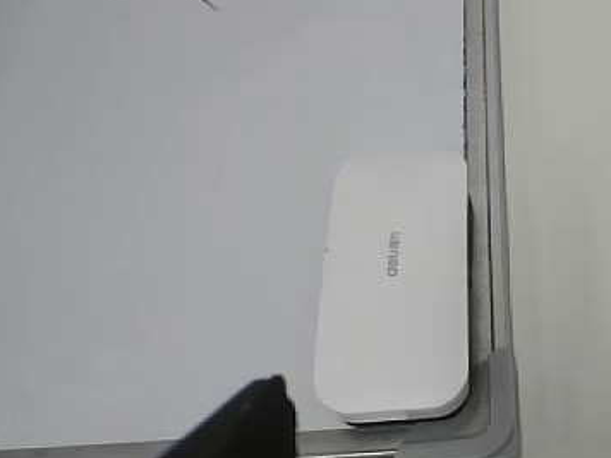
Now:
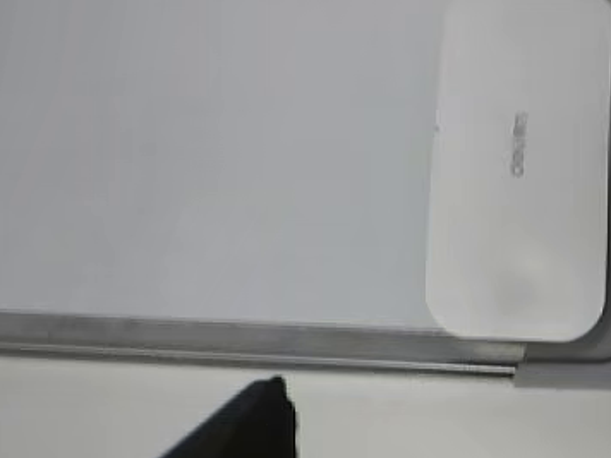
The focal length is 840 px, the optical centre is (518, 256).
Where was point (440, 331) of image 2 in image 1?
[325, 430]
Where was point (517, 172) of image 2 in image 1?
[392, 273]
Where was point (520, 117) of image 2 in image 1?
[395, 234]
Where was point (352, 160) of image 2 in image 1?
[250, 300]
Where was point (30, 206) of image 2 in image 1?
out of view
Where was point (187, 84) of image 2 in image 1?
[106, 256]
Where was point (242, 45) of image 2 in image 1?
[158, 223]
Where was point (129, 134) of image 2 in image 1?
[46, 298]
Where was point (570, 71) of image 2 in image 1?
[435, 208]
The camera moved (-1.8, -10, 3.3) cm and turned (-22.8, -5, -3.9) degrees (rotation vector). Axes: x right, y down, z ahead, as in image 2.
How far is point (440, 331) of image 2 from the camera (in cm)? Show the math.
Same point in image 1: (325, 430)
Lens distortion: small
With the camera's turn undone = (325, 430) rotated by (22.8, 5, 3.9) degrees = (402, 80)
Shift in y = 80 - 331 = -251 px
Pixels from centre = 80 - 256 = -176 px
Depth = (focal length · move down - pixels from centre · move ahead) / shift = (840 · (-10) - (-176) · 3.3) / (-251) = (-8400 - (-580.8)) / (-251) = -7819.2 / (-251) = 31.2 cm
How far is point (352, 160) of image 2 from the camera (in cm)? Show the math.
Same point in image 1: (250, 300)
Lens distortion: small
With the camera's turn undone = (250, 300) rotated by (22.8, 5, 3.9) degrees = (324, -60)
Shift in y = -60 - 160 = -220 px
Pixels from centre = -60 - 256 = -316 px
Depth = (focal length · move down - pixels from centre · move ahead) / shift = (840 · (-10) - (-316) · 3.3) / (-220) = (-8400 - (-1042.8)) / (-220) = -7357.2 / (-220) = 33.4 cm
